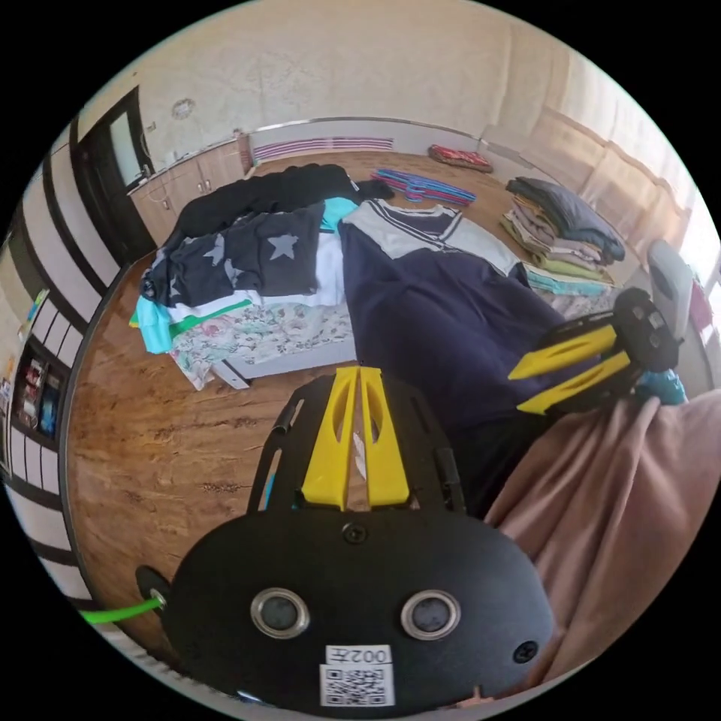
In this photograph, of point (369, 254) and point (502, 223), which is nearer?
point (369, 254)

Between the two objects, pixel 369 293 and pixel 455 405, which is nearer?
pixel 455 405

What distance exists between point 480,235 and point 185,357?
1.108 m

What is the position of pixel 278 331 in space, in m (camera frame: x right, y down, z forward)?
(-0.260, -0.107, 0.604)

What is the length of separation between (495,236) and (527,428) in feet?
2.633

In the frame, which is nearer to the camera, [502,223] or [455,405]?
[455,405]

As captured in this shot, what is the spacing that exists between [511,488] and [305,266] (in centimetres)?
50.6

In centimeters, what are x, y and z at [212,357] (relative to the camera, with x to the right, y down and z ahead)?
(-55.8, -3.6, 65.9)

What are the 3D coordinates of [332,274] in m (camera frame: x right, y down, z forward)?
(-0.070, -0.202, 0.435)

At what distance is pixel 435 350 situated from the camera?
306 millimetres

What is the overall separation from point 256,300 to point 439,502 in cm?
52.9

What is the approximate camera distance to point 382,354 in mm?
347

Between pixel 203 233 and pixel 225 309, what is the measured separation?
0.260m

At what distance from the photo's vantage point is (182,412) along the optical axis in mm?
882

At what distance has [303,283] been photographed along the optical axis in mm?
437

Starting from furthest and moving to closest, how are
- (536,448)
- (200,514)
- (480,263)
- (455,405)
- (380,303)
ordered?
(200,514)
(480,263)
(380,303)
(455,405)
(536,448)

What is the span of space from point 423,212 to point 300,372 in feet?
2.890

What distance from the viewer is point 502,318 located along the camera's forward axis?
382 mm

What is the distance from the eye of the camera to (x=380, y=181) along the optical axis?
2.157 ft

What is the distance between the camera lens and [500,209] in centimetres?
85.4

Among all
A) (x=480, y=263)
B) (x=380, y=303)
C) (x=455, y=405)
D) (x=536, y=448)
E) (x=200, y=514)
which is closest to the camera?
(x=536, y=448)

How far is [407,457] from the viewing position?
0.072 m

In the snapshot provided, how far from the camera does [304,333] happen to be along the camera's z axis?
64.9 centimetres
